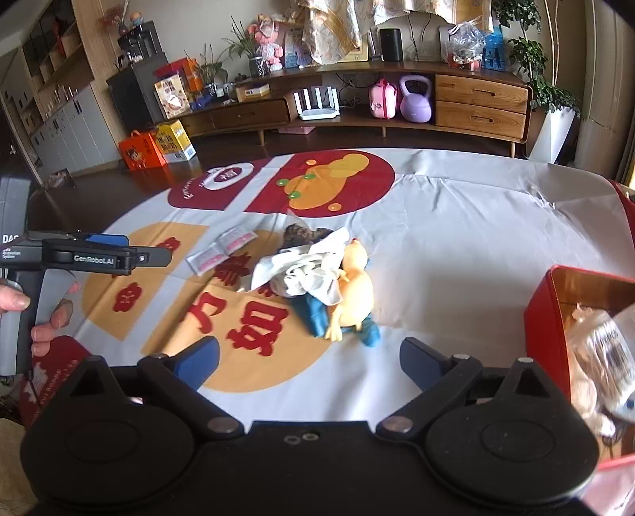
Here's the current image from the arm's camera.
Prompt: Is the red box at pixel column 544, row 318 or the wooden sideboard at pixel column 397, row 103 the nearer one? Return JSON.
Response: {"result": "red box"}

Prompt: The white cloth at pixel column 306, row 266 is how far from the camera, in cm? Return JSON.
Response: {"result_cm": 27.9}

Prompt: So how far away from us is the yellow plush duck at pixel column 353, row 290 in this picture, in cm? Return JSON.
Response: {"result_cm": 26.5}

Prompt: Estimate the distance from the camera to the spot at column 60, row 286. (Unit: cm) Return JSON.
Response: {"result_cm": 19.4}

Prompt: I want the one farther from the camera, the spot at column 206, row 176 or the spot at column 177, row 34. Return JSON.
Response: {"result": "spot at column 177, row 34"}

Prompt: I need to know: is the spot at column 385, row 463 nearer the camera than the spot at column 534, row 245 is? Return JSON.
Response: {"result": true}

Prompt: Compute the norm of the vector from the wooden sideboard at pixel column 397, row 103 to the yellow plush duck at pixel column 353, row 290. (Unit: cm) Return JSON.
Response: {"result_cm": 152.3}

